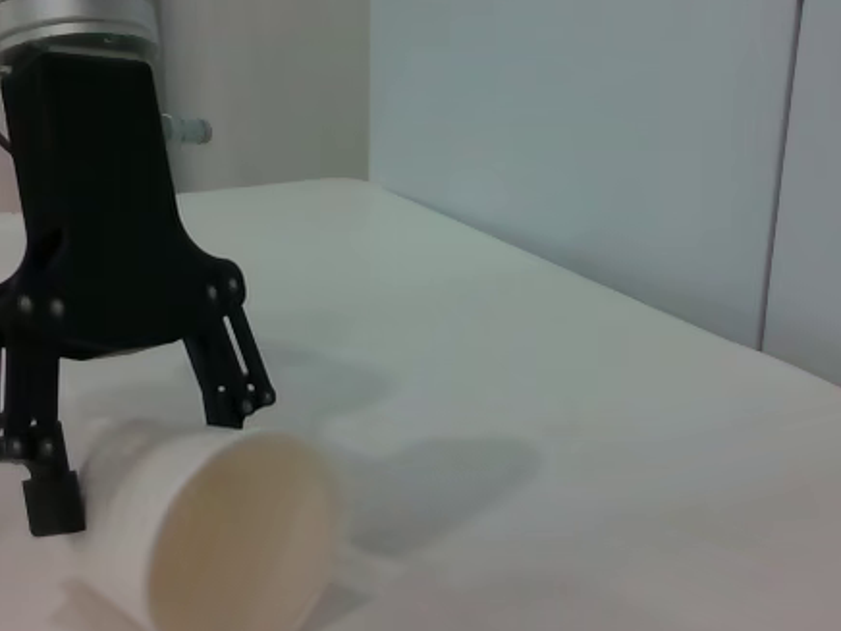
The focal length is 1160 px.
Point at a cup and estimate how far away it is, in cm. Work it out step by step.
Pixel: (213, 543)
Edges: (76, 539), (334, 565)
Size in the image = √((334 − 76)² + (565 − 539)²) = 259 px
Actual size ≈ 7.7 cm
Depth = focal length × actual size ÷ size in the image = 1160 × 7.7 ÷ 259 = 34.5 cm
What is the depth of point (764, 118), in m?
0.562
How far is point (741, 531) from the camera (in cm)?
43.3
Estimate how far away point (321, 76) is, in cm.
114.1
